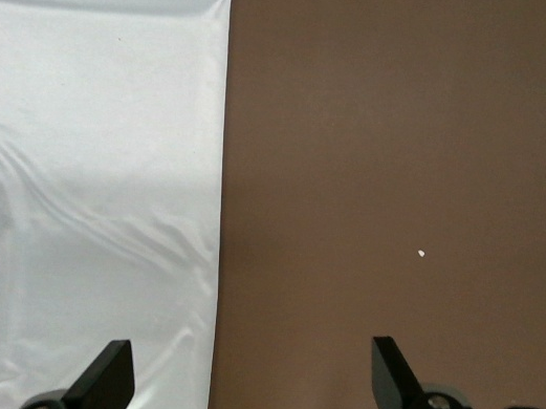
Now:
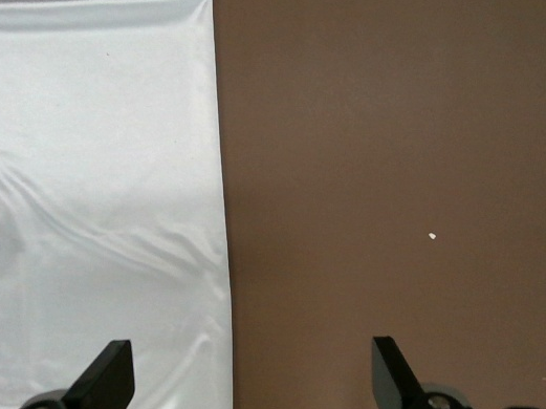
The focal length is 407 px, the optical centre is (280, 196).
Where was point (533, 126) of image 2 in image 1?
[530, 157]
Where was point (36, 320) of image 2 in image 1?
[17, 298]
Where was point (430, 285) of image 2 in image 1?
[414, 301]
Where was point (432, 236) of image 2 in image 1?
[421, 253]
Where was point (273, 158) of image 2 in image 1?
[274, 161]
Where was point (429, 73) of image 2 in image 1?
[435, 95]
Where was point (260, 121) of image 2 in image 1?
[265, 123]
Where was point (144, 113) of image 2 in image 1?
[150, 102]
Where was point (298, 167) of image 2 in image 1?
[298, 172]
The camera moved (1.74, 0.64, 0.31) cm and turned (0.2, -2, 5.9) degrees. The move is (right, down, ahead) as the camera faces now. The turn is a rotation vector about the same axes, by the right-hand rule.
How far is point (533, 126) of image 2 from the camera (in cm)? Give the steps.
In image 1: (530, 157)
Lens distortion: small
Without the rotation = (530, 157) rotated by (-0.2, 2, -5.9) degrees = (544, 131)
Disparity in x = 544 - 533 = 11 px
Pixels from centre = 544 - 280 = 264 px
Depth = (focal length * move right - pixels from centre * move ahead) / disparity = (407 * 1.74 - 264 * 0.31) / 11 = (708.18 - 81.84) / 11 = 626.34 / 11 = 56.9 cm
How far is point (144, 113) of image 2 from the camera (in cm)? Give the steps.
In image 1: (150, 102)
Lens distortion: small
Without the rotation = (150, 102) rotated by (-0.2, 2, -5.9) degrees = (157, 117)
Disparity in x = 157 - 144 = 13 px
Pixels from centre = 157 - 280 = -123 px
Depth = (focal length * move right - pixels from centre * move ahead) / disparity = (407 * 1.74 - (-123) * 0.31) / 13 = (708.18 - (-38.13)) / 13 = 746.31 / 13 = 57.4 cm
